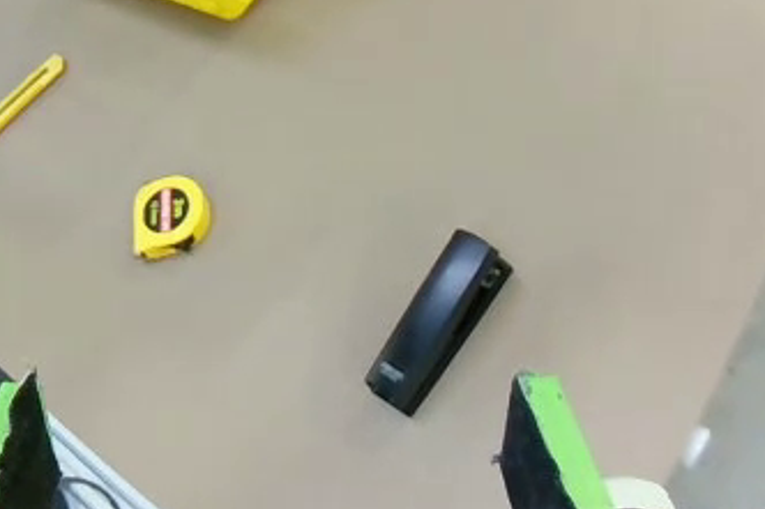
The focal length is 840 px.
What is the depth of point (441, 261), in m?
0.503
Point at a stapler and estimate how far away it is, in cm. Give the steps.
Location: (441, 318)
Edges: (385, 399), (489, 244)
Size in pixels = sqrt((489 - 385)**2 + (399 - 244)**2) = 187 px
Real size ~ 11.3 cm
Depth = focal length * real size / size in pixels = 840 * 11.3 / 187 = 50.8 cm
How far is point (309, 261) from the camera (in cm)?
59.0
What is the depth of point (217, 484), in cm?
52.4
